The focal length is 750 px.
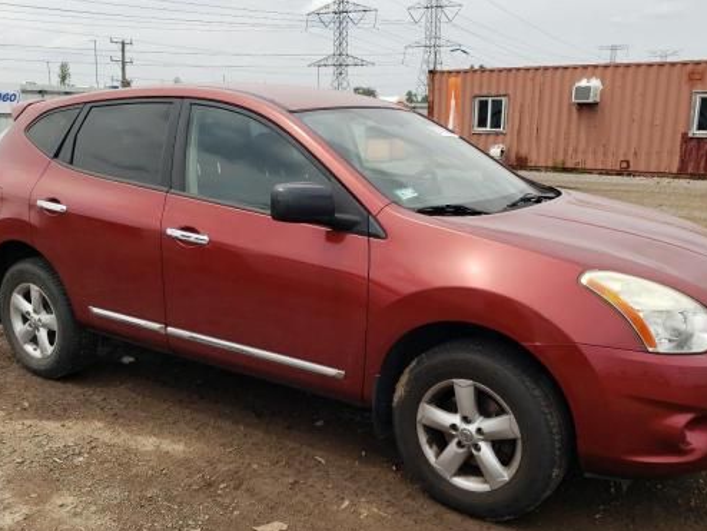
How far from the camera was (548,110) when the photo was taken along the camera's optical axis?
21.1 m

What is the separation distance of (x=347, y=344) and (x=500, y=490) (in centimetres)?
86

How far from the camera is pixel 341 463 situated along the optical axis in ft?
11.5

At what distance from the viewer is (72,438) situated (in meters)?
3.76

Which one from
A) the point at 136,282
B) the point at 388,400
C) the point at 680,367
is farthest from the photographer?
the point at 136,282

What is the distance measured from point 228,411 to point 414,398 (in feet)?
4.72

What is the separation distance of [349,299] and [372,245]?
0.81 feet

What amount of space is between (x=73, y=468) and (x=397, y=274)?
1.77m

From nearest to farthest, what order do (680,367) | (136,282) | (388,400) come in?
(680,367) → (388,400) → (136,282)

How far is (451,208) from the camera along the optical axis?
10.7ft

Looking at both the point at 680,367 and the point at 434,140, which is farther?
the point at 434,140

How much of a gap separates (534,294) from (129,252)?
2113 millimetres

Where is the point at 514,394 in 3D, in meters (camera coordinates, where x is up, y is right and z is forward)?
(-0.47, 0.59, 2.74)

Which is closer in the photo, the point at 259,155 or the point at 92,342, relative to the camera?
the point at 259,155

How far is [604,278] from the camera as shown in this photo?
2688 millimetres

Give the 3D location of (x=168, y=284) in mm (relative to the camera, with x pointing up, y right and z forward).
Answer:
(-92, -904, 3712)

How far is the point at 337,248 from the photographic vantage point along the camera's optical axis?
315 cm

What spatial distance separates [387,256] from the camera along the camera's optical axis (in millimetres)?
3028

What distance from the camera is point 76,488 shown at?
10.7ft

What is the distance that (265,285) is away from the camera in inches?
131

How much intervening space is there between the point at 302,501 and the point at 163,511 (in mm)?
566

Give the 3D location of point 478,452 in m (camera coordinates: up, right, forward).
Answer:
(-0.73, 0.49, 2.89)

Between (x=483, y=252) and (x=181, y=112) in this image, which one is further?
(x=181, y=112)
